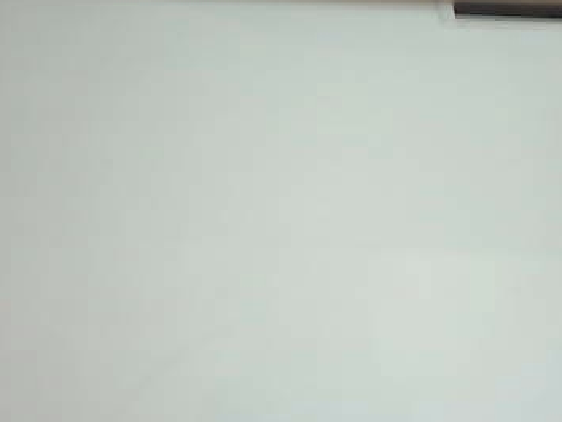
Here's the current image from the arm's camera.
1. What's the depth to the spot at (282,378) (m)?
approximately 0.292m
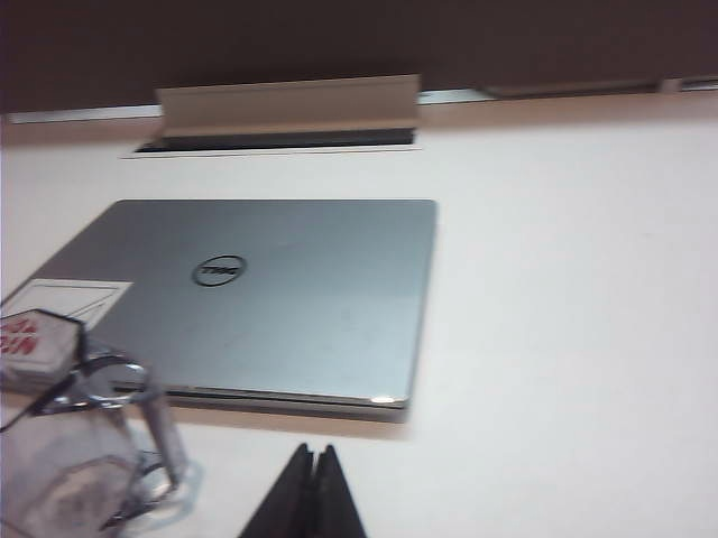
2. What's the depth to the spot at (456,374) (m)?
approximately 0.317m
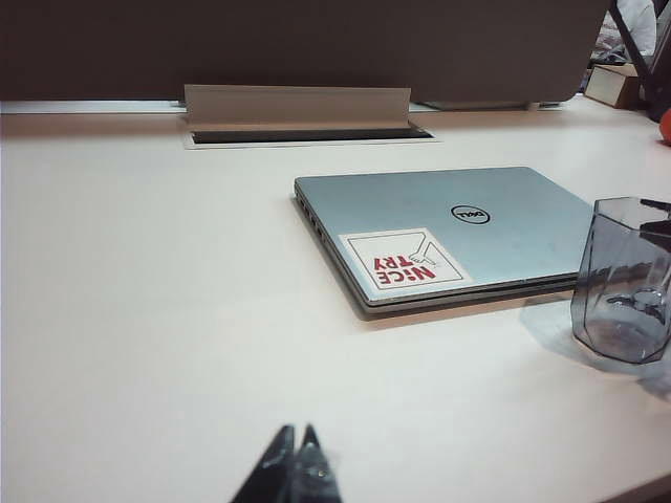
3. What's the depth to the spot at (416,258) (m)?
approximately 0.413m
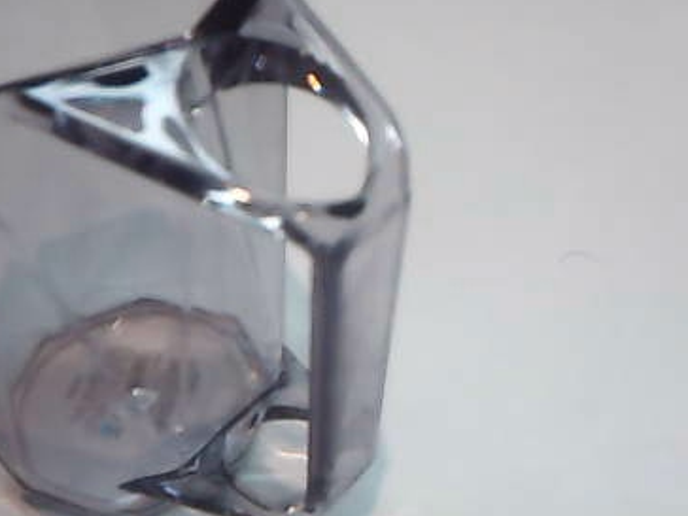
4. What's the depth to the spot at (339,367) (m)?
approximately 0.116m
